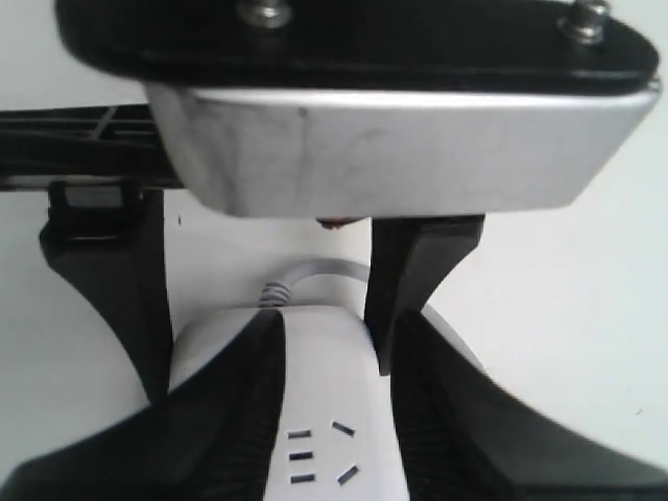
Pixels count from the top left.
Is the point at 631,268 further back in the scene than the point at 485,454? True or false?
True
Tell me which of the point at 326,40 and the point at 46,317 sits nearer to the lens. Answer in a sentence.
Between the point at 326,40 and the point at 46,317, the one more in the foreground is the point at 326,40.
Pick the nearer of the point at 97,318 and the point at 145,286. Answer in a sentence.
Between the point at 145,286 and the point at 97,318, the nearer to the camera turns out to be the point at 145,286.
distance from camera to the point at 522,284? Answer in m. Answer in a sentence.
The depth of the point at 522,284 is 0.238 metres.
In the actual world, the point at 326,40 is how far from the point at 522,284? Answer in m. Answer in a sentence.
The segment joining the point at 326,40 and the point at 522,284 has a length of 0.202 metres.
